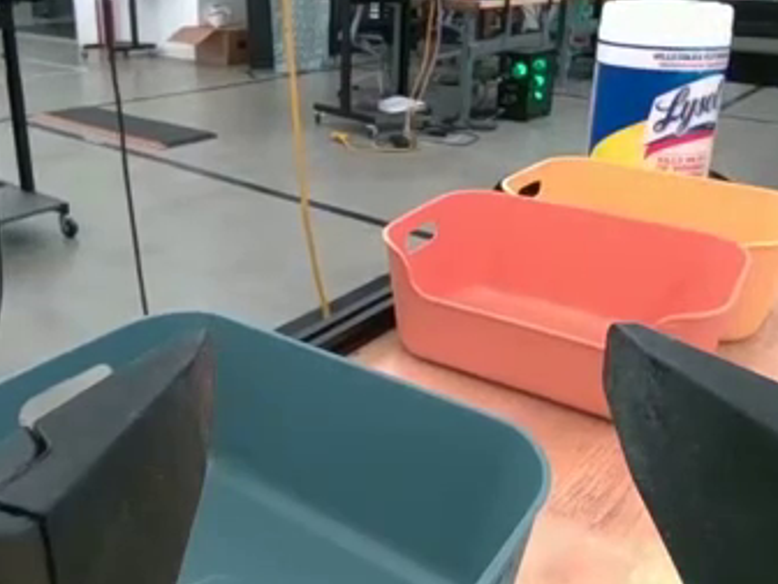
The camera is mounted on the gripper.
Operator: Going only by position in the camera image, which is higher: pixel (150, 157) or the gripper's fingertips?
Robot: pixel (150, 157)
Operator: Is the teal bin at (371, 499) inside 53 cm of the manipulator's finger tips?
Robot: yes
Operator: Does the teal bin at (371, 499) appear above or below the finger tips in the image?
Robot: below
